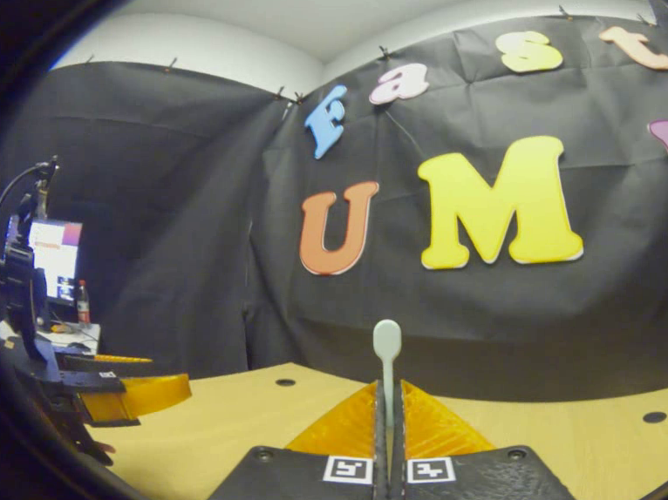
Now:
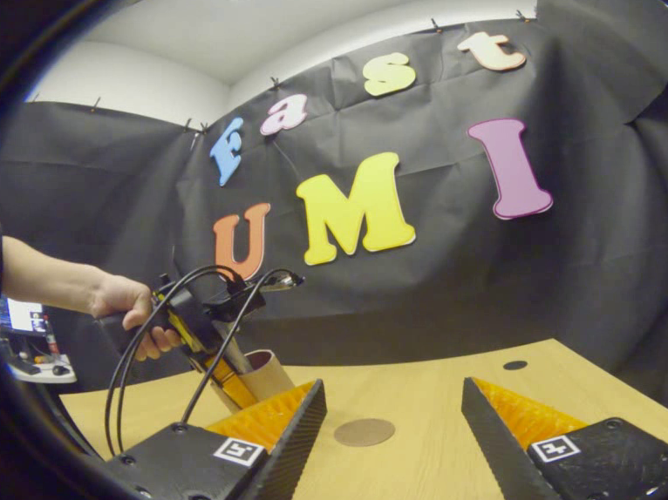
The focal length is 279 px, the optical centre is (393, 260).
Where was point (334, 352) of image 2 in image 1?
[441, 386]
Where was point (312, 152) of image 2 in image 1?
[441, 126]
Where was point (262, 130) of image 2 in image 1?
[372, 99]
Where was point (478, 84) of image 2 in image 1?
[636, 77]
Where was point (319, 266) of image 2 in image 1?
[442, 272]
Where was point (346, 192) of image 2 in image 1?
[490, 180]
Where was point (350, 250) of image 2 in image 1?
[489, 256]
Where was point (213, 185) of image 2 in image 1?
[307, 158]
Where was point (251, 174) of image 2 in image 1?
[356, 148]
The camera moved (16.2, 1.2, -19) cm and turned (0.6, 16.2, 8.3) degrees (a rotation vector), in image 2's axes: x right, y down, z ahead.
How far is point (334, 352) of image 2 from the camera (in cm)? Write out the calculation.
In image 1: (441, 386)
Lens distortion: too large to triangulate
Depth by eye ≈ 74.9 cm
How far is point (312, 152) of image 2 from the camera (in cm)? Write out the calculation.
In image 1: (441, 126)
Lens distortion: too large to triangulate
Depth by eye ≈ 89.6 cm
